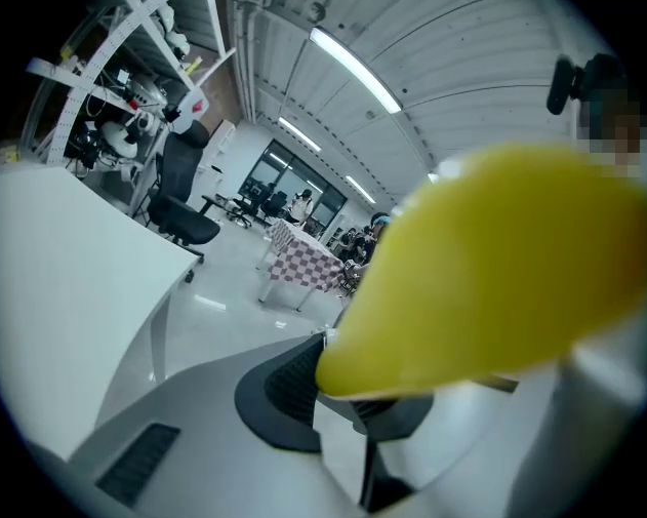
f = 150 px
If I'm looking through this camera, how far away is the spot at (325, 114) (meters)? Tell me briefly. The z-distance from the camera to the spot at (325, 114) is 2.362 m.
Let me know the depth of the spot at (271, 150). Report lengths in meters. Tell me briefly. From the lens, the spot at (271, 150) is about 3.888 m away.
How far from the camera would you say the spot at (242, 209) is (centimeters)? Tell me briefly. The spot at (242, 209) lies at roughly 323.6 cm from the camera.
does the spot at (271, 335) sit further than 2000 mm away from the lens No.
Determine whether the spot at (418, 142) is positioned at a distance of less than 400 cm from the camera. Yes.
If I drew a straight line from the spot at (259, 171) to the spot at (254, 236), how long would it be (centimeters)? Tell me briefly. The spot at (254, 236) lies at a distance from the spot at (259, 171) of about 234.8 cm.
